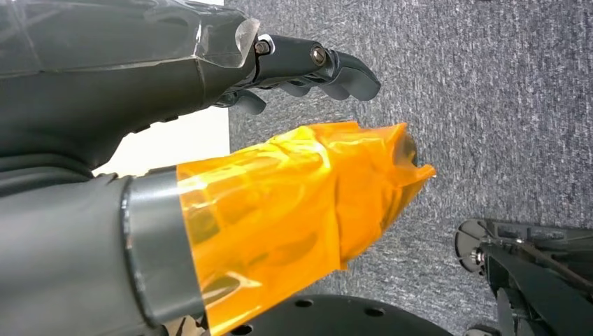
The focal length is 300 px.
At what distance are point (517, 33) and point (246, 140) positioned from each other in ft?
2.570

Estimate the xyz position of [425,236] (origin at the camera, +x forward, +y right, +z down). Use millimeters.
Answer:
(586, 251, 129)

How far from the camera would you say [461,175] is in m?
0.532

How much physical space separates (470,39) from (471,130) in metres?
0.156

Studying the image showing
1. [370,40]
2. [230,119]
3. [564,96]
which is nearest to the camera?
[564,96]

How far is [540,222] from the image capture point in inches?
17.65

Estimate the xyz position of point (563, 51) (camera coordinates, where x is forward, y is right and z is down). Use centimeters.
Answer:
(42.3, 37.7, -16.8)

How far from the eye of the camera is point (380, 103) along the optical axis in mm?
654

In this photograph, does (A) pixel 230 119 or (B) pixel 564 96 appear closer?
(B) pixel 564 96

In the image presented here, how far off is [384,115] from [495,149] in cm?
22.3

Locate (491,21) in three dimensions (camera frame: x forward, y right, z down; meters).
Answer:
(0.490, 0.319, -0.244)

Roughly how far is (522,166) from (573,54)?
0.539 ft

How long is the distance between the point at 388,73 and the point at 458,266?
400mm

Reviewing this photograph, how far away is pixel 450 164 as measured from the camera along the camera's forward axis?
1.788ft

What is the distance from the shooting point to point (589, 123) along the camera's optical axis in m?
0.405

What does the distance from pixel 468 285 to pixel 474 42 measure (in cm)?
42.2

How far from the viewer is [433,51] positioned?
0.565 metres

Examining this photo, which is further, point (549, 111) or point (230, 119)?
point (230, 119)

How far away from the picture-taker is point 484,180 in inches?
19.83

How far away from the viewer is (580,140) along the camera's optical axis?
1.353 ft

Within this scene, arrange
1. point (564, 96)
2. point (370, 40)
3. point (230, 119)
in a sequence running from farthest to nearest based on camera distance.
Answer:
point (230, 119)
point (370, 40)
point (564, 96)

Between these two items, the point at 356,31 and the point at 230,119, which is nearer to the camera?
the point at 356,31

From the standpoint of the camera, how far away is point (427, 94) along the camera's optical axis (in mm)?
575
